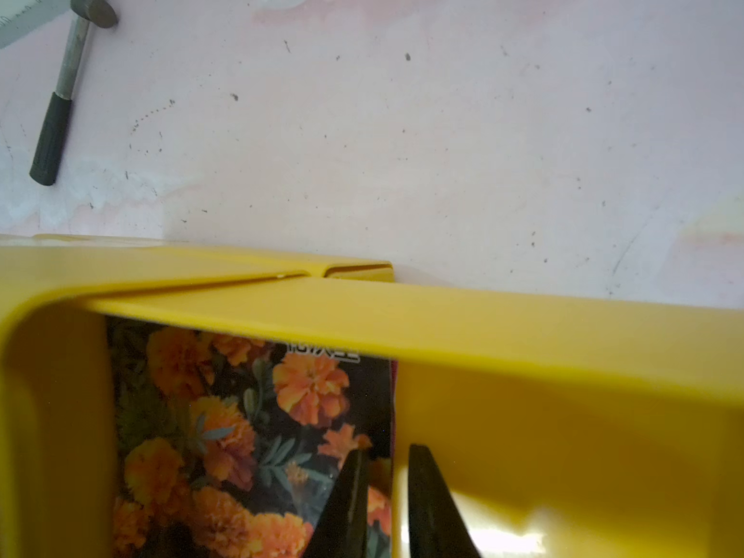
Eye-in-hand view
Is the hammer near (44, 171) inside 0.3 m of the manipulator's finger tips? no
